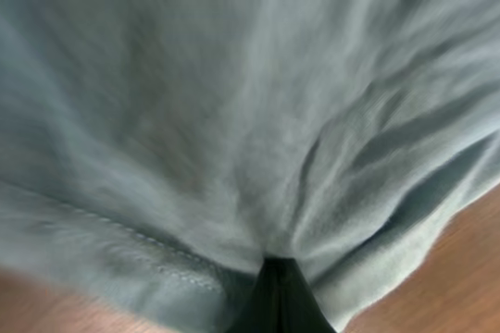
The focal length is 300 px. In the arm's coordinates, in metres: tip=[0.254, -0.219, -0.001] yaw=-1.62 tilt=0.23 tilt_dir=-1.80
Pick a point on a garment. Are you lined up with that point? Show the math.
Garment: pixel (223, 133)
Going straight down, the gripper lands at: (274, 250)
Gap right in the picture ≈ -0.014 m
Gap up in the picture ≈ 0.044 m
Picture right, in the arm's axes = (cos(yaw), sin(yaw)) = (cos(-1.62), sin(-1.62)) = (-0.049, -0.999)
Picture up, in the arm's axes = (-sin(yaw), cos(yaw)) = (0.999, -0.049)
Move = gap right × picture right + gap up × picture up = -0.014 × (-0.049, -0.999) + 0.044 × (0.999, -0.049) = (0.045, 0.012) m
Target = tip + move = (0.254, -0.219) + (0.045, 0.012) = (0.299, -0.207) m
Distance to move = √(0.045² + 0.012²) = 0.047 m
Lined up (within 0.02 m)? 0.047 ≥ 0.02, so no
